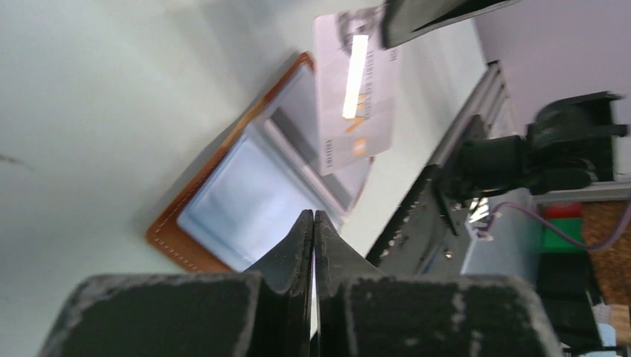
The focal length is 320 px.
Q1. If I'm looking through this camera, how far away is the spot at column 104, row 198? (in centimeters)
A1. Its depth is about 13.1 cm.

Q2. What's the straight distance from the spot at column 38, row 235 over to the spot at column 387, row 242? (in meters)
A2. ~0.229 m

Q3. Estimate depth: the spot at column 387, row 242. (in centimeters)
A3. 27.4 cm.

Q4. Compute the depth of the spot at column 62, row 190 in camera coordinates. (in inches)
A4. About 4.8 in.

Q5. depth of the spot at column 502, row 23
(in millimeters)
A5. Somewhere near 567 mm.

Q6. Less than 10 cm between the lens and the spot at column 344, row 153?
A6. No.

